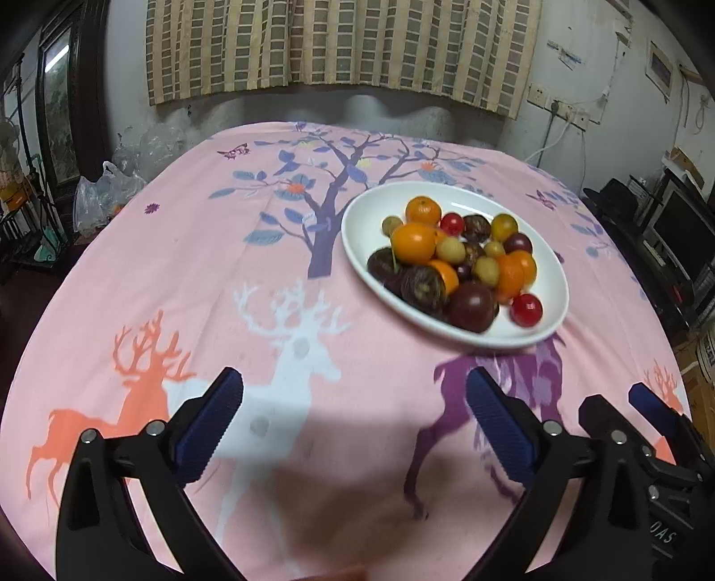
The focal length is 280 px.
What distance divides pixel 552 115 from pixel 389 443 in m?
1.266

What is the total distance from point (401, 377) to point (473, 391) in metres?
0.097

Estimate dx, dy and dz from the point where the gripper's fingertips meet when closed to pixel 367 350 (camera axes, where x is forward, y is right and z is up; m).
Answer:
(0.078, 0.011, -0.008)

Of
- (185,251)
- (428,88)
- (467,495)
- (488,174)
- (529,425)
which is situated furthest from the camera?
(428,88)

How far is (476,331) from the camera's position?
0.616 ft

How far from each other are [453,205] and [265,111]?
0.906m

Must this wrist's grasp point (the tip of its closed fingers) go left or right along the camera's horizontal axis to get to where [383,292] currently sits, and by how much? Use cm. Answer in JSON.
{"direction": "right", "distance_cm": 2.2}

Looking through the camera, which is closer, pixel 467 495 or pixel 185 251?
pixel 467 495

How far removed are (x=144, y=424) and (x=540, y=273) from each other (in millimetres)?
414

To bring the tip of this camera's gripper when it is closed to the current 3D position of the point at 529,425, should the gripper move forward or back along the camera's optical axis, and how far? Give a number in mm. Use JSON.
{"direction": "back", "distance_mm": 66}

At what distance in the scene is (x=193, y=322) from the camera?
205mm

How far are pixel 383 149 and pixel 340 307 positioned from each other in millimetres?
368

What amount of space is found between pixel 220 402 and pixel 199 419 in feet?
0.050

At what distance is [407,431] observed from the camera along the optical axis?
168 millimetres

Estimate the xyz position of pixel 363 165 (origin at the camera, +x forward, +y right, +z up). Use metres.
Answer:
(0.423, 0.015, 0.215)

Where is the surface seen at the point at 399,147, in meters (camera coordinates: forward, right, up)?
(0.485, 0.090, 0.291)

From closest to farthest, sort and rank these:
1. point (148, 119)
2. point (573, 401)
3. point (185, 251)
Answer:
point (573, 401), point (185, 251), point (148, 119)

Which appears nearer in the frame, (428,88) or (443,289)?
(443,289)

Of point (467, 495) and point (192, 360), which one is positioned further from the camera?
point (192, 360)

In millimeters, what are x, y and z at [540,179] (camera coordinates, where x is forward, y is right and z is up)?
(509, 448, 275)

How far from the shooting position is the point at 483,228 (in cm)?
29.9

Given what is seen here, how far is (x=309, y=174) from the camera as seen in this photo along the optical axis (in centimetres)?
39.3

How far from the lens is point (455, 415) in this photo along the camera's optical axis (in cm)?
17.7

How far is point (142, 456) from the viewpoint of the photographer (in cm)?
4.8

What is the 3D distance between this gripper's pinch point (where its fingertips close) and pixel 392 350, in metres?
0.085

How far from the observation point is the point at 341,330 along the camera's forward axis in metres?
0.218

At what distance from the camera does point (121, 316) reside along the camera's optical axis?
196 millimetres
